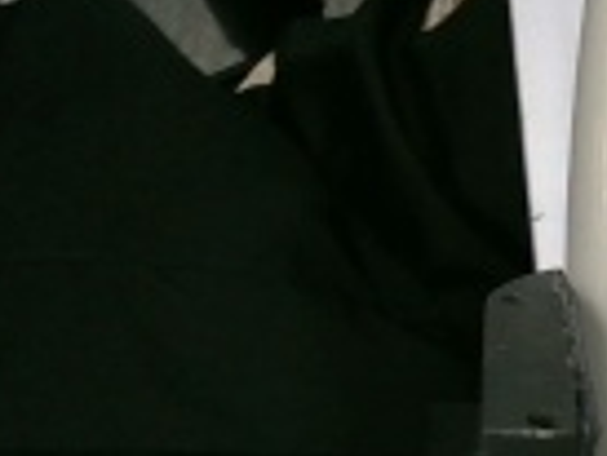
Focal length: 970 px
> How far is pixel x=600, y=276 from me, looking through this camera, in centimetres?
Maybe 8.8 centimetres.
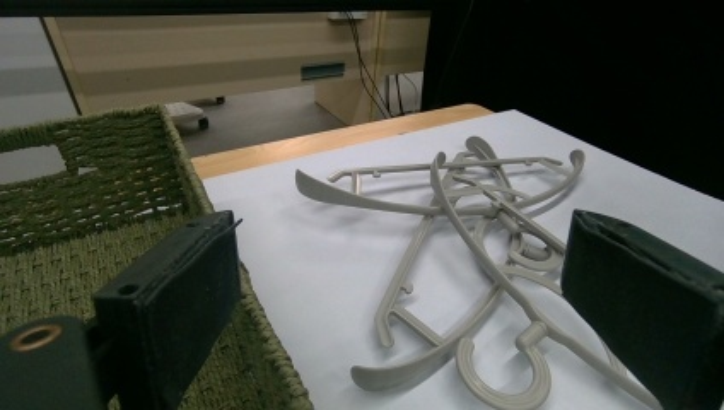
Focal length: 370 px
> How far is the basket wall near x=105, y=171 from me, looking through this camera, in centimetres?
Maybe 33.3 centimetres.
